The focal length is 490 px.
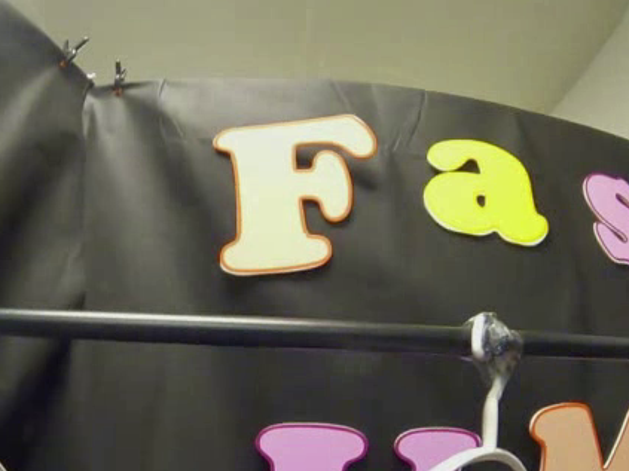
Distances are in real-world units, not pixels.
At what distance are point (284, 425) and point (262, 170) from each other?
453 millimetres

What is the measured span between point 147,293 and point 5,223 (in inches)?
9.37

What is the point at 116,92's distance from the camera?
2.880 ft

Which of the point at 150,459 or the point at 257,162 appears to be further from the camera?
the point at 257,162

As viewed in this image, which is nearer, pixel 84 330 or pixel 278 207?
pixel 84 330

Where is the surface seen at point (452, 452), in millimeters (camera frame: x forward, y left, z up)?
(570, -210, -305)

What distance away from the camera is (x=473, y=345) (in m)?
0.259

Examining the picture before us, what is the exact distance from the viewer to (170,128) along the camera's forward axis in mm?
834

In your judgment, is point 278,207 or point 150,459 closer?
point 150,459

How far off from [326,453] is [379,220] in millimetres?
397

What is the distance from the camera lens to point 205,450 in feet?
1.765

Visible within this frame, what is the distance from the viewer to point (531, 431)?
58.4 cm

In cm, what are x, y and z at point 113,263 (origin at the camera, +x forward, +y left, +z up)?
(66.9, 30.0, -4.3)

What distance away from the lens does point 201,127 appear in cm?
84.0

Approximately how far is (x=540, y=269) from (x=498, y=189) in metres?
0.167

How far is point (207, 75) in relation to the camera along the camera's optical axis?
1.037m

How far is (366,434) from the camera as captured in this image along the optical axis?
577 mm
